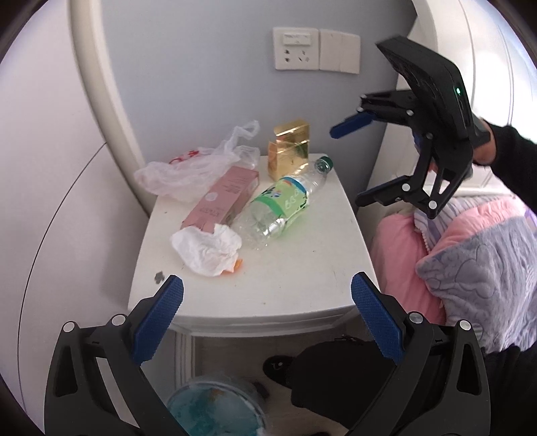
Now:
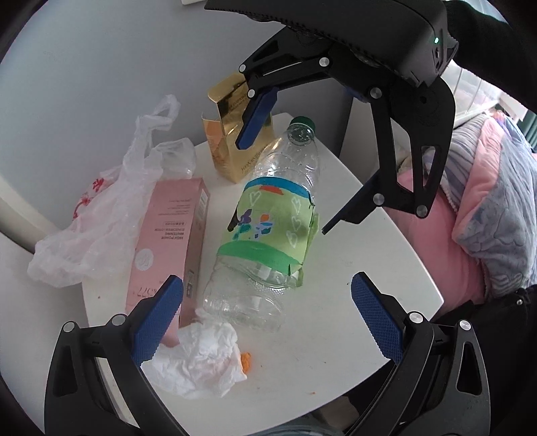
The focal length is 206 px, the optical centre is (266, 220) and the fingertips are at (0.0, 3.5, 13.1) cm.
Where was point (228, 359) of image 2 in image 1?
[230, 255]
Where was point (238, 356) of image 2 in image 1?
[236, 258]
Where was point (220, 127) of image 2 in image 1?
[276, 149]
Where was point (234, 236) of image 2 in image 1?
[264, 195]
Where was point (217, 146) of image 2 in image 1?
[273, 158]
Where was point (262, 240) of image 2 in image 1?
[273, 198]
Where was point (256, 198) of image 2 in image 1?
[279, 183]
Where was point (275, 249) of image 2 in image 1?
[277, 204]
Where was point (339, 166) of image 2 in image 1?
[340, 192]
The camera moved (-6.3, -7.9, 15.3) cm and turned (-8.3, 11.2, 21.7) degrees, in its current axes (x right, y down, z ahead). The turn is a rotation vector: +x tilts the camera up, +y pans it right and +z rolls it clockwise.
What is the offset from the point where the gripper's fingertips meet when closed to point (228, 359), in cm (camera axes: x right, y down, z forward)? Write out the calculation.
Match in image 1: (230, 255)
Lens distortion: too large to triangulate
Depth by eye ≈ 14.5 cm
Right of the camera ≈ -3.3 cm
Down from the camera ≈ 11.9 cm
Offset = (right, down, depth) − fingertips = (-3.3, 11.9, 14.5) − (0.0, 3.5, 13.1) = (-3.3, 8.4, 1.4) cm
Between the fingers? no
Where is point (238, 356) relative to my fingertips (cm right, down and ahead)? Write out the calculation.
Match in image 1: (236, 258)
Lens distortion: too large to triangulate
Depth by eye ≈ 15.1 cm
Right of the camera ≈ -2.4 cm
Down from the camera ≈ 11.9 cm
Offset = (right, down, depth) − fingertips = (-2.4, 11.9, 15.1) − (0.0, 3.5, 13.1) = (-2.4, 8.4, 2.0) cm
Between the fingers? no
